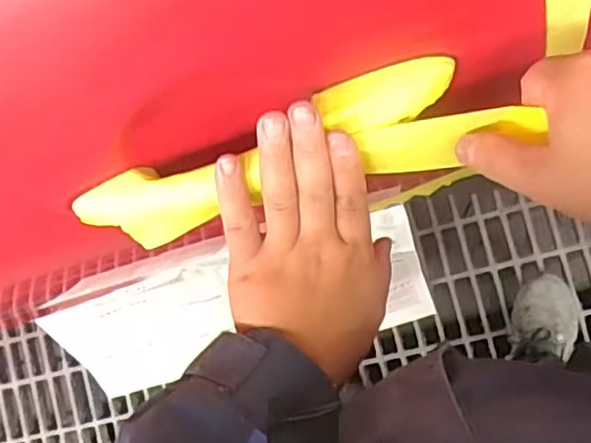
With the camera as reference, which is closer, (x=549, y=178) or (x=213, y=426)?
(x=549, y=178)

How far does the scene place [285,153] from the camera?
0.340 metres

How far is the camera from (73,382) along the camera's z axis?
1.355m

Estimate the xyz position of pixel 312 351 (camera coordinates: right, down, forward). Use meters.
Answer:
(0.010, 0.072, 0.354)

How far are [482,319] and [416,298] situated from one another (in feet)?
0.426

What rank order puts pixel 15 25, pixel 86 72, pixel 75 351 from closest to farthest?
pixel 15 25 → pixel 86 72 → pixel 75 351

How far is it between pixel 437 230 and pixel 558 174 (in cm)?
91.8

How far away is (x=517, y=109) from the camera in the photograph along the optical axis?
33.2 cm

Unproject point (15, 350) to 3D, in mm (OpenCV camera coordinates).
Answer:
(-586, 271, 1373)

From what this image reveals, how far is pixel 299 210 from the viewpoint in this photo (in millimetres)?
357

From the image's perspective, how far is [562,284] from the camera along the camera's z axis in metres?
1.126

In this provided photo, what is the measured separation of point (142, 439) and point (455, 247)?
94.8 centimetres

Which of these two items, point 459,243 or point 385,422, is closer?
point 385,422

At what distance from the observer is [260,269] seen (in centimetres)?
36.5

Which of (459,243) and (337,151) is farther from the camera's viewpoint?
(459,243)

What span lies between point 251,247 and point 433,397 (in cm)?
13.3

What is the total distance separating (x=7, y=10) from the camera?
37.16 inches

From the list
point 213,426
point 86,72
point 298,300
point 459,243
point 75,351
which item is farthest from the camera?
point 75,351

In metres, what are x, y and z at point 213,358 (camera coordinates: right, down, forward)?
(-0.045, 0.075, 0.354)

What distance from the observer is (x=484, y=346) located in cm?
116.4

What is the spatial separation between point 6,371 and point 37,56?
0.712 m

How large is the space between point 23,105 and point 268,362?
0.807m

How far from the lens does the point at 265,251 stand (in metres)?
0.364
